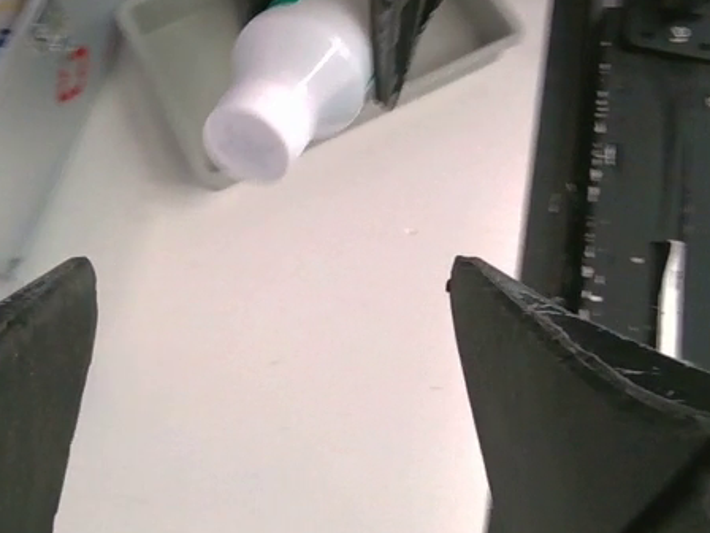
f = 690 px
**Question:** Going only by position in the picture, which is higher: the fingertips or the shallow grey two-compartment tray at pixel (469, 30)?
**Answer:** the shallow grey two-compartment tray at pixel (469, 30)

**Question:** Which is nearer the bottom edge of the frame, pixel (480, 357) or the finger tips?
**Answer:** pixel (480, 357)

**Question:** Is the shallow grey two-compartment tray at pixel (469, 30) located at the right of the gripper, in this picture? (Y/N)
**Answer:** Y

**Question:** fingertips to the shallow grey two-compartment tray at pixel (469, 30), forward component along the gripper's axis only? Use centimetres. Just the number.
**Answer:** 31.1

